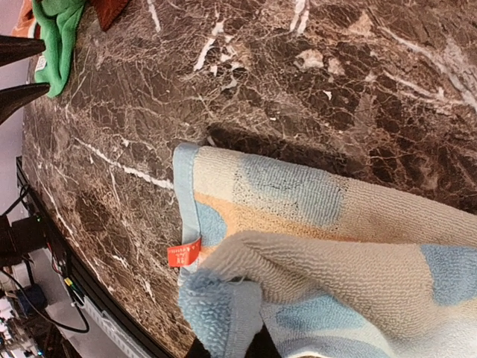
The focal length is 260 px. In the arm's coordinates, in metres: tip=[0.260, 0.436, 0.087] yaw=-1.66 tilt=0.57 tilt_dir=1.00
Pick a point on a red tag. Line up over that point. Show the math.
Red tag: at (182, 255)
Where the gripper would land: (288, 242)
Offset right in the picture: about -0.070 m
Offset up in the picture: about -0.017 m
Picture right, in the arm's axes = (cos(yaw), sin(yaw)) = (cos(-1.66), sin(-1.66)) = (-0.089, -0.996)
Picture up, in the arm's axes = (-sin(yaw), cos(yaw)) = (0.996, -0.089)
Move = offset right * picture right + offset up * picture up = -0.070 * (-0.089, -0.996) + (-0.017) * (0.996, -0.089) = (-0.011, 0.071) m
Target = tip + move = (0.260, 0.436) + (-0.011, 0.071) = (0.249, 0.507) m
Distance to move = sqrt((-0.011)^2 + 0.071^2) = 0.072 m
Lined up before the move (within 0.02 m)? 0.072 >= 0.02, so no
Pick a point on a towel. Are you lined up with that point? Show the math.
Towel: at (58, 16)
Where the gripper would land: (288, 242)
Offset right in the picture: about -0.273 m
Offset up in the picture: about 0.227 m
Picture right, in the arm's axes = (cos(yaw), sin(yaw)) = (cos(-1.66), sin(-1.66)) = (-0.089, -0.996)
Picture up, in the arm's axes = (-sin(yaw), cos(yaw)) = (0.996, -0.089)
Move = offset right * picture right + offset up * picture up = -0.273 * (-0.089, -0.996) + 0.227 * (0.996, -0.089) = (0.250, 0.252) m
Target = tip + move = (0.260, 0.436) + (0.250, 0.252) = (0.510, 0.688) m
Distance to move = sqrt(0.250^2 + 0.252^2) = 0.355 m
Lined up (within 0.02 m)? 0.355 >= 0.02, so no
